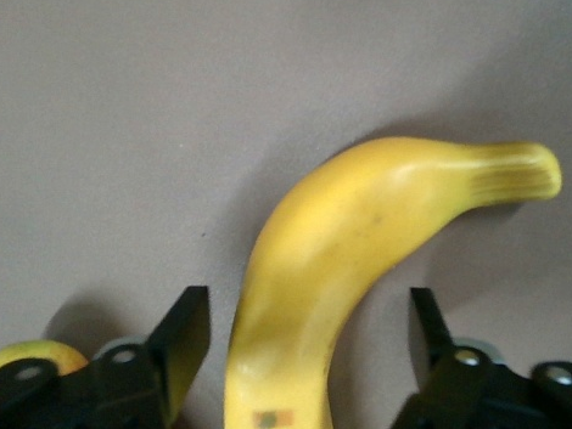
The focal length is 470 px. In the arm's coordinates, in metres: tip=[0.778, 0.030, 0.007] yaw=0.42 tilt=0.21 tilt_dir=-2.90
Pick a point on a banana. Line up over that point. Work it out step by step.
Banana: pixel (345, 225)
Where the gripper would land: (307, 323)
Offset right in the picture ≈ 0.019 m
Offset up in the picture ≈ 0.041 m
Picture right, in the arm's axes = (cos(yaw), sin(yaw)) = (cos(0.42), sin(0.42)) = (0.913, 0.408)
Picture up, in the arm's axes = (-sin(yaw), cos(yaw)) = (-0.408, 0.913)
Move = offset right × picture right + offset up × picture up = 0.019 × (0.913, 0.408) + 0.041 × (-0.408, 0.913) = (0.001, 0.045) m
Target = tip + move = (0.778, 0.030) + (0.001, 0.045) = (0.779, 0.075) m
Length of the move = √(0.001² + 0.045²) = 0.045 m
Lined up already (within 0.02 m)? 0.045 ≥ 0.02, so no
